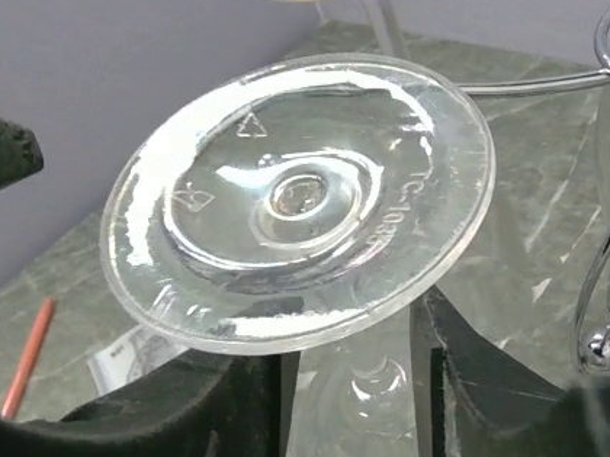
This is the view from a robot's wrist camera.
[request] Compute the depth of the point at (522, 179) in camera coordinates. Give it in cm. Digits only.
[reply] 56.1
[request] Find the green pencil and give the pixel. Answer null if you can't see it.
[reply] null
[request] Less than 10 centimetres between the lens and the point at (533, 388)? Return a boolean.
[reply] True
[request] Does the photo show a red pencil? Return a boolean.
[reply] True
